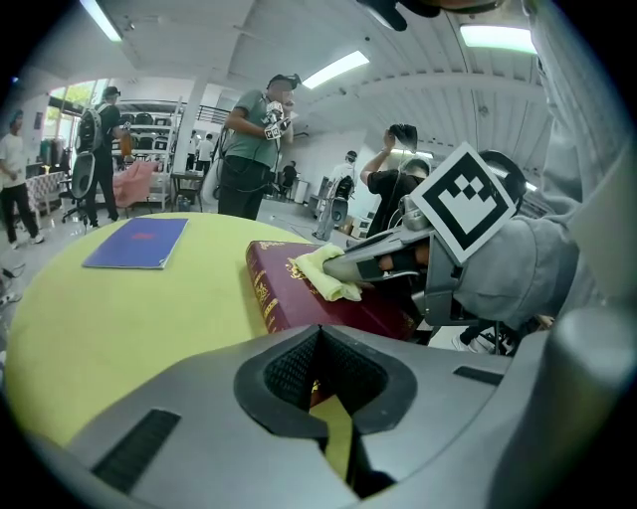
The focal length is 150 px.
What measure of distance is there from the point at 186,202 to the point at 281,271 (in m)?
3.031

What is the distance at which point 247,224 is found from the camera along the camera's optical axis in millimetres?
416

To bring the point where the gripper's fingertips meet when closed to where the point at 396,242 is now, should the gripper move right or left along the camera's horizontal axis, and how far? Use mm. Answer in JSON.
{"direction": "right", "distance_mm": 60}

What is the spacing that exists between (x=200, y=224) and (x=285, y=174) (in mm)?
4954

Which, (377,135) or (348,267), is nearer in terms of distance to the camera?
(348,267)

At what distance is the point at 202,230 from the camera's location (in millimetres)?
293

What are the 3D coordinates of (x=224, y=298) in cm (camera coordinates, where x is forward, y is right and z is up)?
(16.3, -11.6, -5.7)

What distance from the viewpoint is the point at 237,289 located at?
0.185 m

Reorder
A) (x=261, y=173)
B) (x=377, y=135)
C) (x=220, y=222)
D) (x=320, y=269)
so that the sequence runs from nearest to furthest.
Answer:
(x=320, y=269) < (x=220, y=222) < (x=261, y=173) < (x=377, y=135)

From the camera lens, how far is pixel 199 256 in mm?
212

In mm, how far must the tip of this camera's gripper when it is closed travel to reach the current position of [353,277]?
58

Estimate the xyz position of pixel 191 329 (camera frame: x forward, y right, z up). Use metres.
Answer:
(0.113, -0.125, -0.076)

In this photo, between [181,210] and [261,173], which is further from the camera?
[181,210]

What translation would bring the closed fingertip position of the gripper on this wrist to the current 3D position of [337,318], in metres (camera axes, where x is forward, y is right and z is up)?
(0.036, 0.011, -0.014)

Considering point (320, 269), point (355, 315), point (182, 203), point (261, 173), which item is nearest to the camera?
point (355, 315)

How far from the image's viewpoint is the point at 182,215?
0.326 meters

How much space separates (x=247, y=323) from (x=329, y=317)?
0.090 meters

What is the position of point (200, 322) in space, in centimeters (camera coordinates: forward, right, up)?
(12.4, -12.2, -7.3)

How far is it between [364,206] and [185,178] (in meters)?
4.472

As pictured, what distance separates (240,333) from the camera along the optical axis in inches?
5.24

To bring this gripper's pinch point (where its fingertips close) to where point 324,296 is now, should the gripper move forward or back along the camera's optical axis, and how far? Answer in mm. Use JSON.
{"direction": "forward", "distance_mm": 46}

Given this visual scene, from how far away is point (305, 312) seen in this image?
0.139 metres

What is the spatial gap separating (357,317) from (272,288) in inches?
3.70

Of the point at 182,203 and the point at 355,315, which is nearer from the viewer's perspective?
the point at 355,315

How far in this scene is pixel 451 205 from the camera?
0.081m

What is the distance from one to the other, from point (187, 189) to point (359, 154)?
406.9 cm

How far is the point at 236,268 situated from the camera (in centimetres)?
22.3
